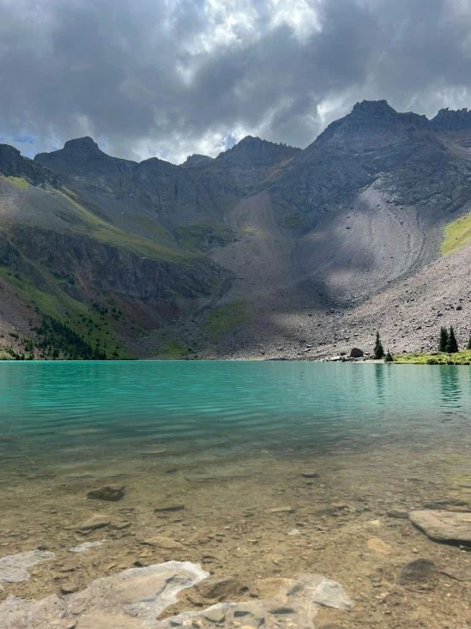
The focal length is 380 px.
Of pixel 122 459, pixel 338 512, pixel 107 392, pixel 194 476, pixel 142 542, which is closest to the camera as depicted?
pixel 142 542

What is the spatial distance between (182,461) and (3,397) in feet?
105

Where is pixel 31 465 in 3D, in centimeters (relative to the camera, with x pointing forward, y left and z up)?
(1411, 758, -564)

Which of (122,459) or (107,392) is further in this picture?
(107,392)

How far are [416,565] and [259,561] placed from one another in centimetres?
299

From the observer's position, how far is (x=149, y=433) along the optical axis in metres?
20.7

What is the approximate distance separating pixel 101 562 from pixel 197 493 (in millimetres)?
4161

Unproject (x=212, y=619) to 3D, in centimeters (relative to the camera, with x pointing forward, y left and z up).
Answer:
(561, 34, -452)

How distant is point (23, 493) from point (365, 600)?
961 centimetres

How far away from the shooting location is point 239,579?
6760mm

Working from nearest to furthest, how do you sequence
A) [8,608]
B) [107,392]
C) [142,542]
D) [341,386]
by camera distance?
[8,608]
[142,542]
[107,392]
[341,386]

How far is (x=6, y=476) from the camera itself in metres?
12.7

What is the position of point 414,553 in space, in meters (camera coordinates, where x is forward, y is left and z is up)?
(7.67, -3.61, -4.84)

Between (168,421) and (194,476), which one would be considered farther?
(168,421)

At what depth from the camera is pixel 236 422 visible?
79.7 feet

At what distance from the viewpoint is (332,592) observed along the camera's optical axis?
20.7ft

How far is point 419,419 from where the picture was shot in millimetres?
25605

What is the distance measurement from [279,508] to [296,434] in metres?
10.5

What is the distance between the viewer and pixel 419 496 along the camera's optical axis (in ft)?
35.6

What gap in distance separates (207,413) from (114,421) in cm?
679

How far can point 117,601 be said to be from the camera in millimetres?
6070

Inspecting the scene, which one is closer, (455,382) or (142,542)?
(142,542)

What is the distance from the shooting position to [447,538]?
26.9ft
